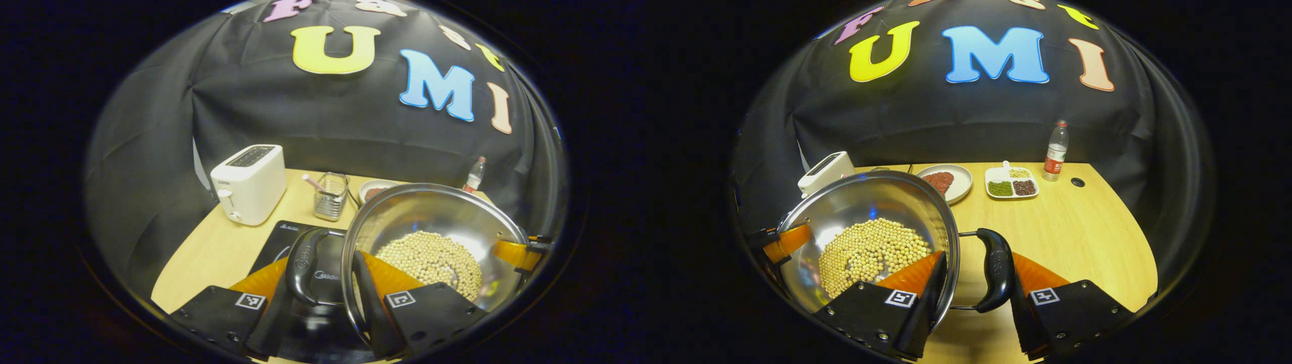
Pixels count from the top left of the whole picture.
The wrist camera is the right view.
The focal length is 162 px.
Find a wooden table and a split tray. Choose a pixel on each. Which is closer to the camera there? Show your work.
Wooden table: at (1080, 237), depth ≈ 30.0 cm
Split tray: at (994, 177), depth ≈ 51.6 cm
Comparison: 30.0 < 51.6
Closer: wooden table
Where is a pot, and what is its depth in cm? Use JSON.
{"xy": [868, 237], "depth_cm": 18.2}
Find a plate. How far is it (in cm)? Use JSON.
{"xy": [961, 190], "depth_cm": 49.2}
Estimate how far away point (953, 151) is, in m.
0.612
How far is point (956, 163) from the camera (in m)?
0.644
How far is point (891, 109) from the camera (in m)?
0.481
